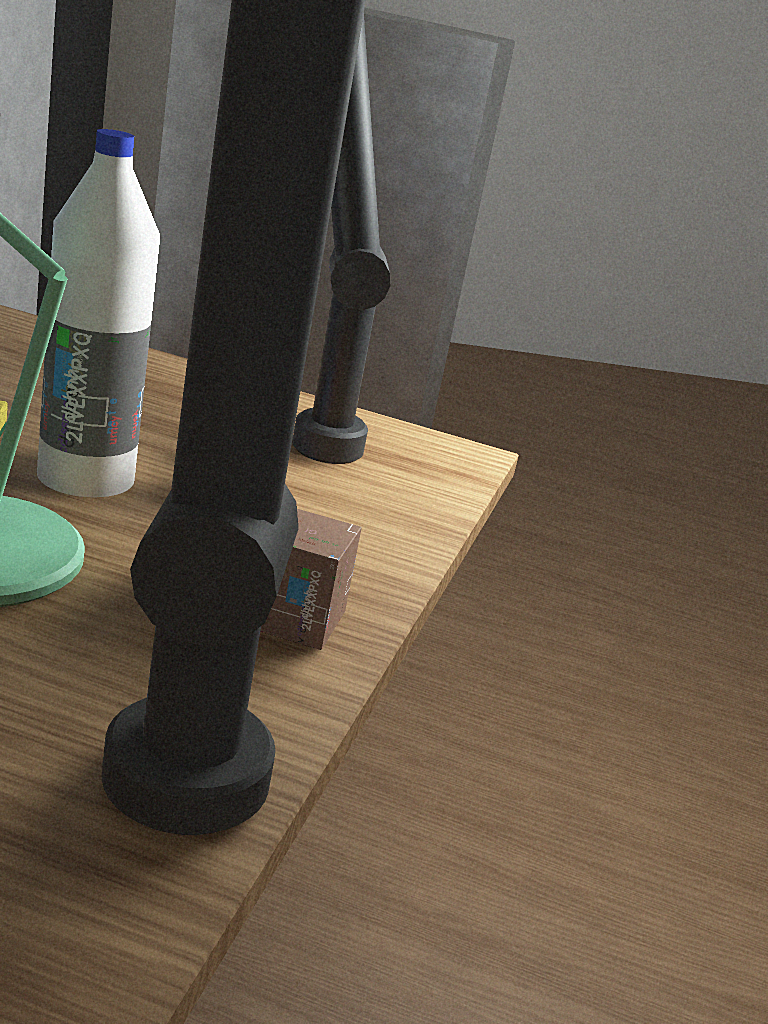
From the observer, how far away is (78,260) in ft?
3.22

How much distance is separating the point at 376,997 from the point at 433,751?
1.637 feet

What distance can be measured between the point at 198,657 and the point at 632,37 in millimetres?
3276

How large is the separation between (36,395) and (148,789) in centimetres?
67.5

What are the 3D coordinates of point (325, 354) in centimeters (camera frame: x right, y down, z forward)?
(-5.9, -16.0, 121.2)

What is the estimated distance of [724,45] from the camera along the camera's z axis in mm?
3534

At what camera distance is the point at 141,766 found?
2.297 ft

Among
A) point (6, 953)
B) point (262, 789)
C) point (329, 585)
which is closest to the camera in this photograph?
point (6, 953)

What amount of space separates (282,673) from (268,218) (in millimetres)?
402

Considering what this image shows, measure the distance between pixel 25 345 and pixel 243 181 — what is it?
89.3 centimetres

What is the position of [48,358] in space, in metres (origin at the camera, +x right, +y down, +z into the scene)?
(-0.290, -0.133, 1.033)

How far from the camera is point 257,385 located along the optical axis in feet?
1.99

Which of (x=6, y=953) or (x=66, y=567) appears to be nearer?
(x=6, y=953)

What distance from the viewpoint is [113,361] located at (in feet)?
3.35

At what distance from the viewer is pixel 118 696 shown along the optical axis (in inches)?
32.09

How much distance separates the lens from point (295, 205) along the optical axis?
1.868 feet

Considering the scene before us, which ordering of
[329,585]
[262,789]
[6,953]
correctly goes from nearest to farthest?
[6,953], [262,789], [329,585]

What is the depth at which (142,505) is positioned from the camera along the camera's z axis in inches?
42.38

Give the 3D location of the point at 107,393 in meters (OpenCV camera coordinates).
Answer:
(-0.239, -0.102, 1.032)

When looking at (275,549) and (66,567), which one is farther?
(66,567)

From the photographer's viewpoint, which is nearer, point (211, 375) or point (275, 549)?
point (211, 375)

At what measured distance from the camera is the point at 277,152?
1.823ft

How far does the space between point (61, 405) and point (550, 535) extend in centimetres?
173.5
